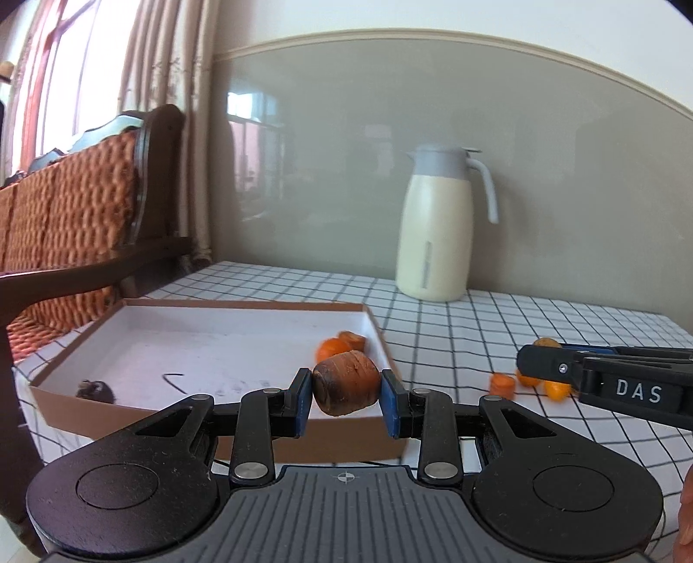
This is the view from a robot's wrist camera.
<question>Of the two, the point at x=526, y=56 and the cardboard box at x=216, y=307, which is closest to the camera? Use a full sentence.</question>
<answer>Of the point at x=526, y=56 and the cardboard box at x=216, y=307, the lower depth value goes to the cardboard box at x=216, y=307.</answer>
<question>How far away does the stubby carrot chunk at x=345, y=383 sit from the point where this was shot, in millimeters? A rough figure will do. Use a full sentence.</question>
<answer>The distance from the camera to the stubby carrot chunk at x=345, y=383 is 134 mm.</answer>
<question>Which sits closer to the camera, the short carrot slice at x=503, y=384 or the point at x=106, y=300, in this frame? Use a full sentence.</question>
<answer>Of the short carrot slice at x=503, y=384 and the point at x=106, y=300, nearest the camera position is the short carrot slice at x=503, y=384.</answer>
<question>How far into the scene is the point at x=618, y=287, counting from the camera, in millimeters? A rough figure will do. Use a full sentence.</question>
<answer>The point at x=618, y=287 lies at roughly 558 mm from the camera.</answer>
